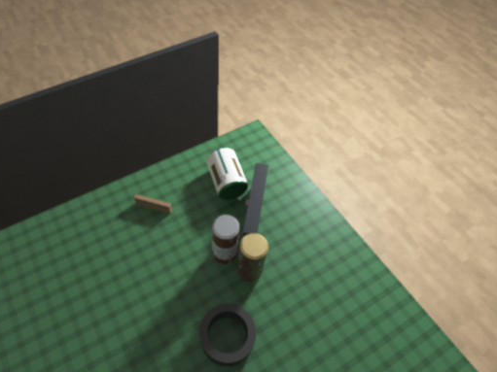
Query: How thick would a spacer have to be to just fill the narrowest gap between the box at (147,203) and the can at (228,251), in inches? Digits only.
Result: 5
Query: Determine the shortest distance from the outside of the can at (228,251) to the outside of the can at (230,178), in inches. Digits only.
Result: 4
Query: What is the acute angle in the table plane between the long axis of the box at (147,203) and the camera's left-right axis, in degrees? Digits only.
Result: 14
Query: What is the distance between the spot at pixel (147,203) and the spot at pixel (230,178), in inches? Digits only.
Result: 8
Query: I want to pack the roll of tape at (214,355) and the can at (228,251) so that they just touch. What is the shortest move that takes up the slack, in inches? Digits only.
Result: 4
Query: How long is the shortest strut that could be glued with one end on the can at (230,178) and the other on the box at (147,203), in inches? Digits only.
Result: 4
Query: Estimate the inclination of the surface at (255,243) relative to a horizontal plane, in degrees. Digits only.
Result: 0
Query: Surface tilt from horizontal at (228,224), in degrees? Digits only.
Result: 0
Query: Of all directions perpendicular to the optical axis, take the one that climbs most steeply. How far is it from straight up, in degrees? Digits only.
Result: 55
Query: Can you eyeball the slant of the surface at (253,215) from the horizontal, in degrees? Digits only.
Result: 0
